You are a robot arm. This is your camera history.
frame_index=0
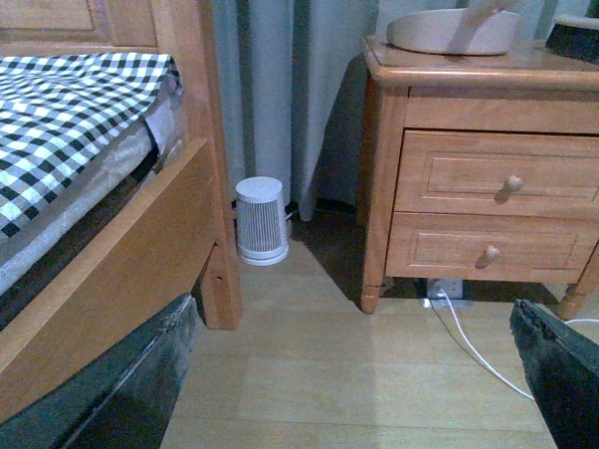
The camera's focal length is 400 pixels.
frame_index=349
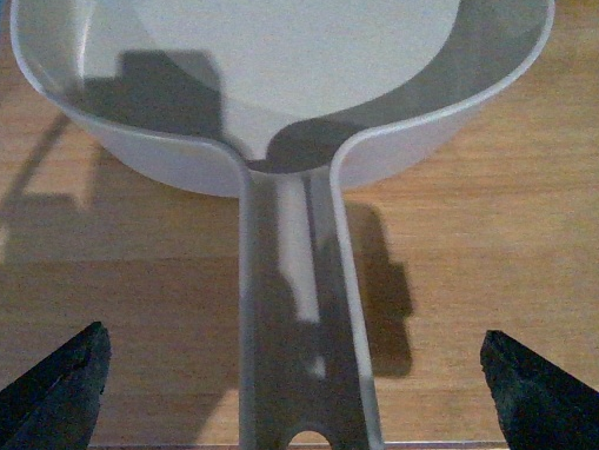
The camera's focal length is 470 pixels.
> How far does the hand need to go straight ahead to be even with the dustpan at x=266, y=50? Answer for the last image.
Something like 17.4 cm.
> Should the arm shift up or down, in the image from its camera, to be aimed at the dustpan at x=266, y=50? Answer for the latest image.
It's up.
